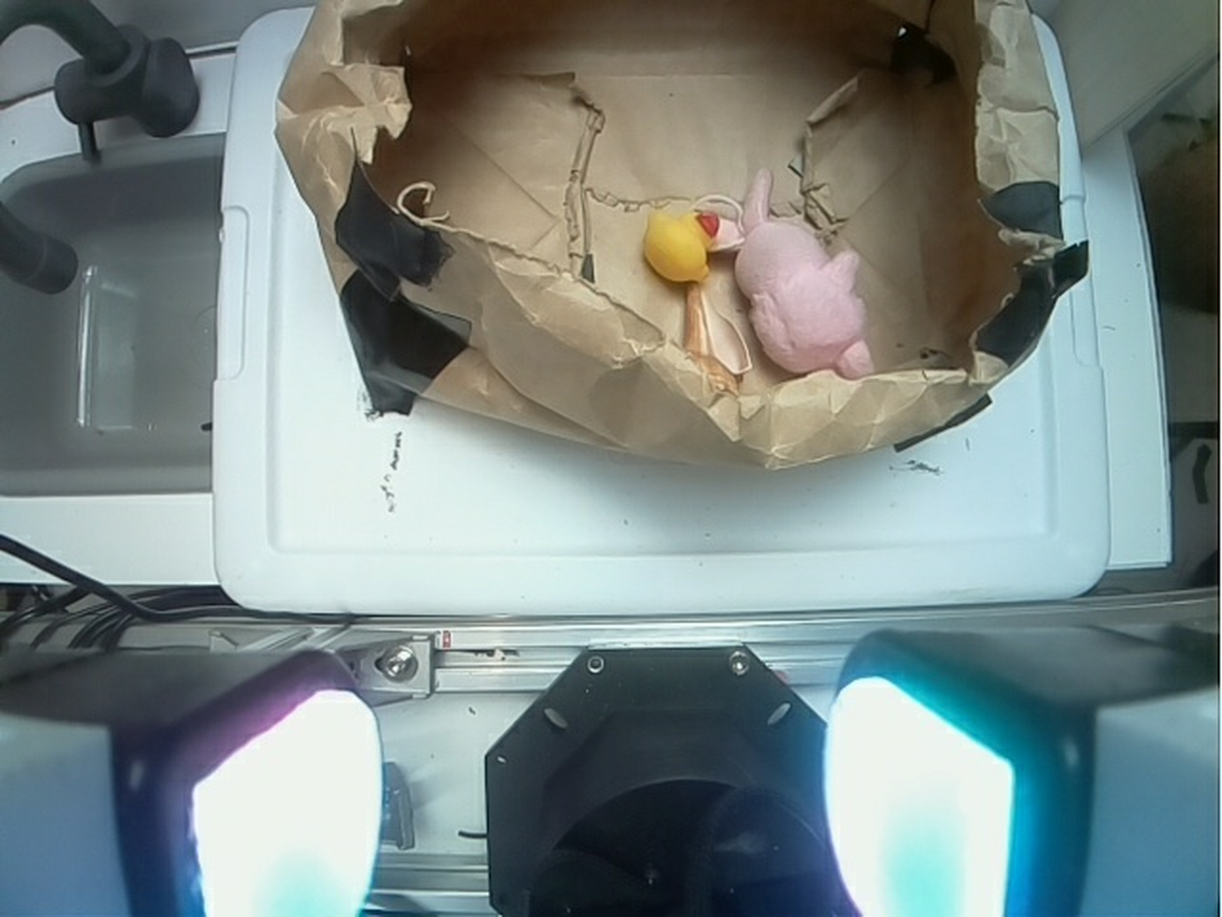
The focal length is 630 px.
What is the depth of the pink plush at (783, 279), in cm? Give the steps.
Actual span ≈ 4.7 cm
Edge pixels: (738, 286), (857, 269)
Apparent span = sqrt((857 - 738)^2 + (286 - 269)^2) = 120 px
Depth = focal length * actual span / apparent span = 630 * 4.7 / 120 = 24.7 cm
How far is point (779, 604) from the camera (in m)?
0.273
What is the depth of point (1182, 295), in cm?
27.7
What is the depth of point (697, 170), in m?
0.288
